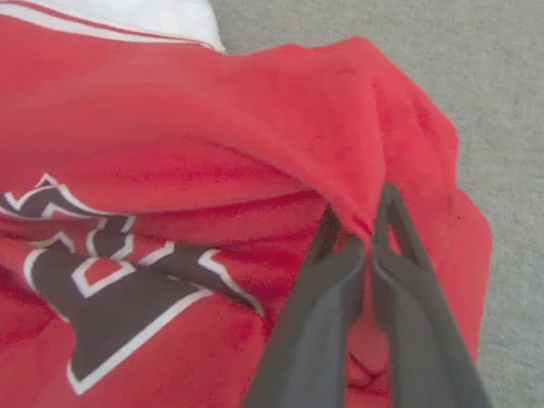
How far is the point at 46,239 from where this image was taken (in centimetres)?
16.8

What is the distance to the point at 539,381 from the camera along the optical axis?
0.567 feet

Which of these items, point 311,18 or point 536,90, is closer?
point 536,90

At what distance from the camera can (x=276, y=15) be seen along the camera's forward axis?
238 mm

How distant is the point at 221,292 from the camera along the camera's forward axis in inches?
5.84

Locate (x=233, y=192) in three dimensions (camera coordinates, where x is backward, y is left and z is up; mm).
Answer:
(-138, 10, 4)

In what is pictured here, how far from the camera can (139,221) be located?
0.16 m

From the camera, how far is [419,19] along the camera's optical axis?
0.732 feet

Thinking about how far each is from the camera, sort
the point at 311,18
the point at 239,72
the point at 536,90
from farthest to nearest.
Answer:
the point at 311,18
the point at 536,90
the point at 239,72

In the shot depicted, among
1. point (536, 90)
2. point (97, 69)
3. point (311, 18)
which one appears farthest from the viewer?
point (311, 18)

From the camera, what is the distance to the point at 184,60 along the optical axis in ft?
0.53

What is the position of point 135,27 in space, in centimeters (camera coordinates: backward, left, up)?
(-19.8, 5.7, 7.4)

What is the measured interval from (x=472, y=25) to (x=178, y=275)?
184 millimetres

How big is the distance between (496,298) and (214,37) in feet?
0.57

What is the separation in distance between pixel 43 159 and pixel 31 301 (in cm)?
4.9

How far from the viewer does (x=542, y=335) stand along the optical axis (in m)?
0.18

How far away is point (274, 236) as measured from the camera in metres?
0.14

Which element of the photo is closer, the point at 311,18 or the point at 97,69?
the point at 97,69

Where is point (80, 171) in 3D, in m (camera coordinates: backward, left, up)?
(-0.160, 0.060, 0.011)

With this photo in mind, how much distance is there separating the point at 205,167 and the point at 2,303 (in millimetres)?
89

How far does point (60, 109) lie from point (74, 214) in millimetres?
34

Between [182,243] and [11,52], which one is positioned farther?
[11,52]
